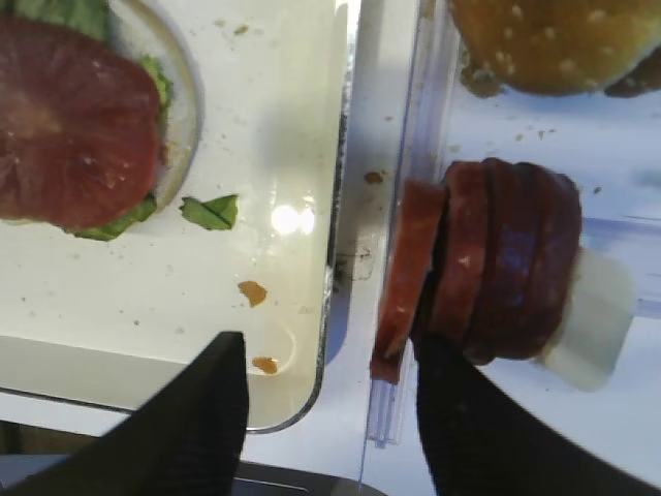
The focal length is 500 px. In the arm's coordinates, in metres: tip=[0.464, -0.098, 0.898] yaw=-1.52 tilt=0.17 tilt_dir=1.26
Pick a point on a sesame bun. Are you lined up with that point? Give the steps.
Sesame bun: at (544, 47)
Spot straight below the gripper: (365, 250)
Gap right in the picture ≈ 0.042 m
Gap up in the picture ≈ 0.073 m
Picture right, in the arm's axes = (cos(yaw), sin(yaw)) = (cos(-1.52), sin(-1.52)) = (0.051, -0.999)
Picture up, in the arm's axes = (-sin(yaw), cos(yaw)) = (0.999, 0.051)
Move = gap right × picture right + gap up × picture up = 0.042 × (0.051, -0.999) + 0.073 × (0.999, 0.051) = (0.075, -0.038) m
New position = tip + move = (0.464, -0.098) + (0.075, -0.038) = (0.539, -0.136) m
Length of the move = √(0.075² + (-0.038)²) = 0.084 m
Lined up (within 0.02 m)? 0.084 ≥ 0.02, so no
